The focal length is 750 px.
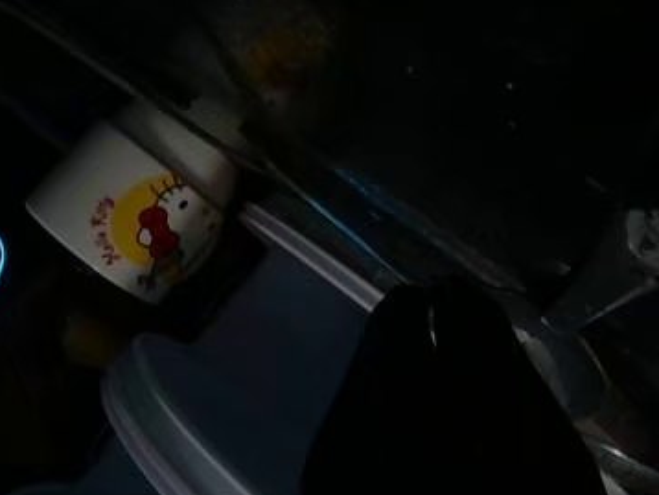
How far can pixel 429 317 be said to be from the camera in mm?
89

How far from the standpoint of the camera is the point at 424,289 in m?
0.095

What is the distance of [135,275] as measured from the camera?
1.379 feet

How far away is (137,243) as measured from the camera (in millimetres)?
413
